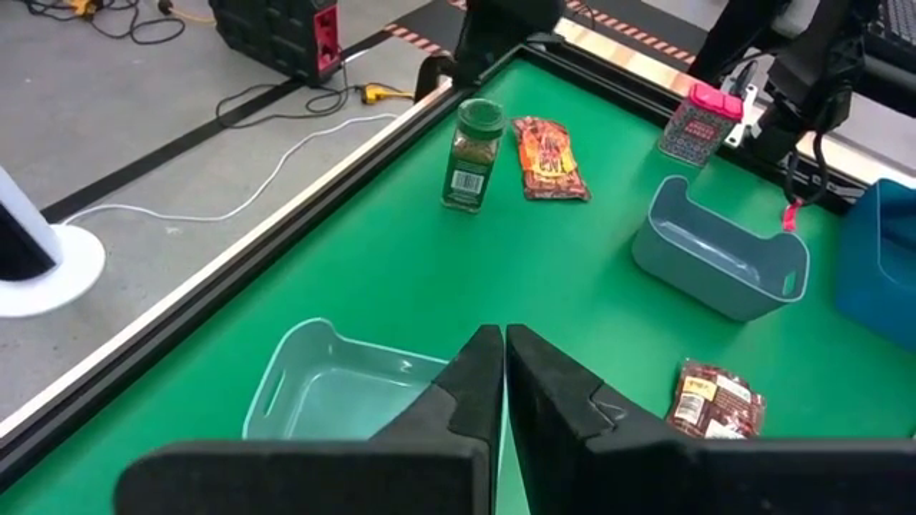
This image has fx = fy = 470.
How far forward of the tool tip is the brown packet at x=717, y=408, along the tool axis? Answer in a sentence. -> The fingertips would draw level with the brown packet at x=717, y=408 after a forward move of 0.221 meters.
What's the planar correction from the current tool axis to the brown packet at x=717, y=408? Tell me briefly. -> The gripper should go 0.200 meters right and 0.188 meters down.
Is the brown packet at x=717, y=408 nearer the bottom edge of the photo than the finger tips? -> Yes.
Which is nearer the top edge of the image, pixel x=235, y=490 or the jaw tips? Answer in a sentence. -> The jaw tips are nearer the top of the image than pixel x=235, y=490.
